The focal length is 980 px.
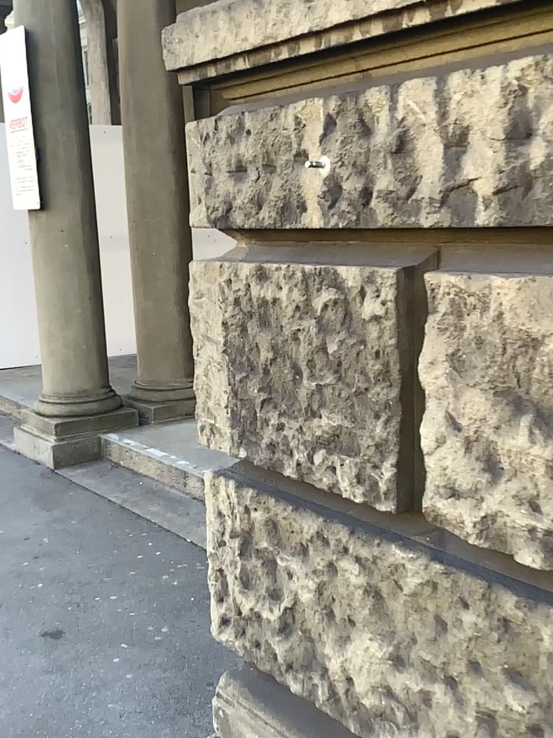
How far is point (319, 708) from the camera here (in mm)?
2143

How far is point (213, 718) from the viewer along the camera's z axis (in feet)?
8.15

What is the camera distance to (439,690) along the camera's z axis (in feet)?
5.76

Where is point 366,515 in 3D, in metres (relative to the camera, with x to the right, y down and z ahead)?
(0.17, 0.29, 1.89)

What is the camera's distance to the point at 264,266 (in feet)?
6.81

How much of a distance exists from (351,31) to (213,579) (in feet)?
4.22

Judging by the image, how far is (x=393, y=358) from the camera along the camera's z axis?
1776mm

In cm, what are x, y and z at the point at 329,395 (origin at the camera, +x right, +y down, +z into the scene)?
(10, 5, 192)

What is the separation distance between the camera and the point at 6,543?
15.0 feet

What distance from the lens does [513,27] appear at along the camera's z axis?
1.50 m

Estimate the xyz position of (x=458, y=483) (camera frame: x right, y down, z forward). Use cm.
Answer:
(31, 19, 165)

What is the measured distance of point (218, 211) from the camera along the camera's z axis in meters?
2.18

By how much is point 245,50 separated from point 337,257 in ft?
1.51

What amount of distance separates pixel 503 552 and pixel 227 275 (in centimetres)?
93

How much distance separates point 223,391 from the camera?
225cm
